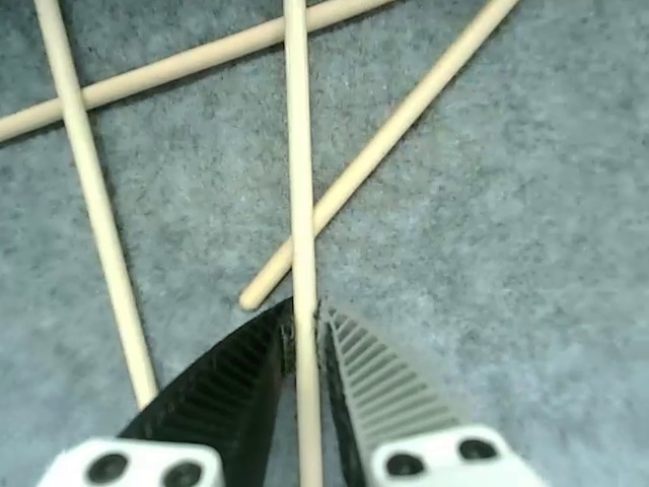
Operator: Which is farther from the spot the photo was taken from, the spot at (188, 427) or the spot at (143, 360)? Tell me briefly.
Robot: The spot at (143, 360) is further.
Operator: Range to the spot at (535, 334), in mm? Tell me briefly.
Robot: Close to 118mm.
Operator: Checking: how far is the spot at (605, 442) from my camera right now, in mm? Tell me briefly.
Robot: About 118mm.
Operator: Distance of the spot at (254, 25) from the lens, in mm? Tell me briefly.
Robot: Somewhere near 121mm.
